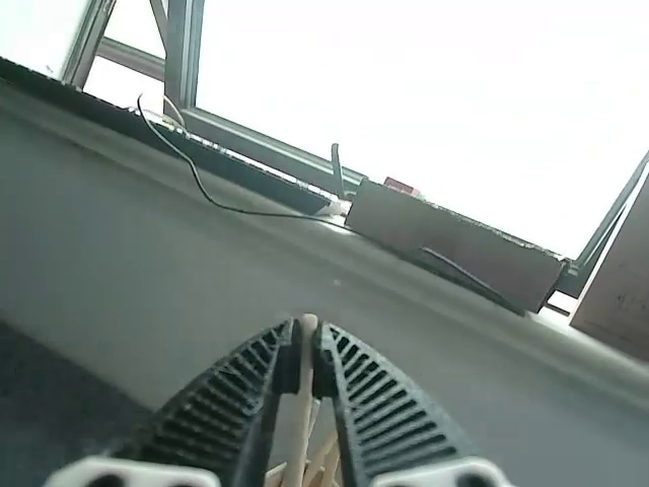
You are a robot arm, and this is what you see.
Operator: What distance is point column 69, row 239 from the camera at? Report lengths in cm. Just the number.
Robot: 52.7
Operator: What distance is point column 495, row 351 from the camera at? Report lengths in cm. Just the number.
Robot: 39.5
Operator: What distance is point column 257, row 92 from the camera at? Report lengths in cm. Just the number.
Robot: 84.6
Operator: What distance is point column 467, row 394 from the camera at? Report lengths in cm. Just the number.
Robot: 40.9
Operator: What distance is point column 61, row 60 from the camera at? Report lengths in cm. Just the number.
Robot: 68.6
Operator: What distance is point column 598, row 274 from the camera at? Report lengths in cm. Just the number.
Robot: 42.2
